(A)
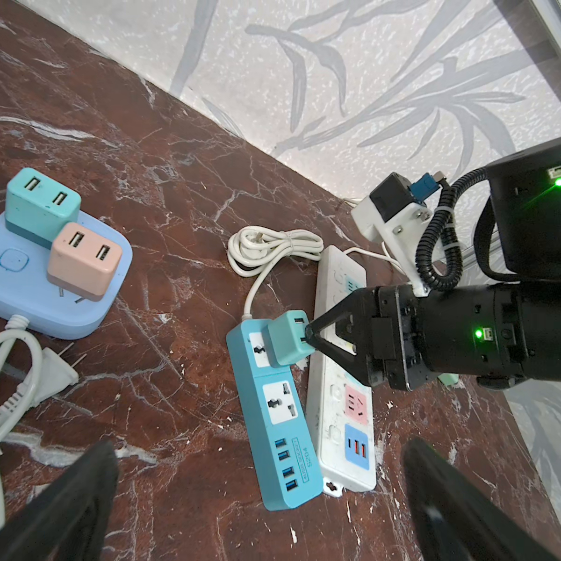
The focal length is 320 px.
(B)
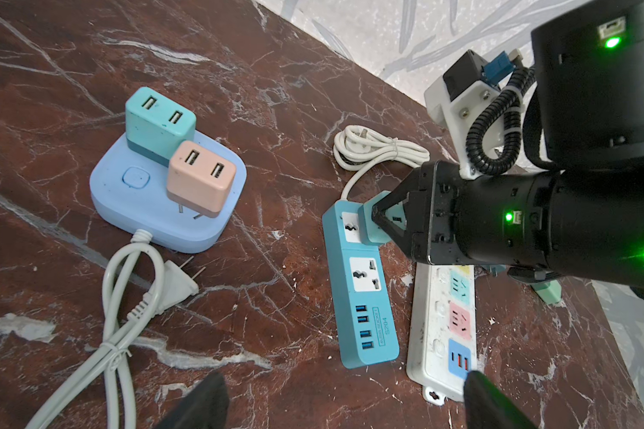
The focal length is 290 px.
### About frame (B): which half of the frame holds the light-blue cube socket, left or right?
Left.

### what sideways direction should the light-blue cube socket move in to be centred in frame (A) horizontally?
Right.

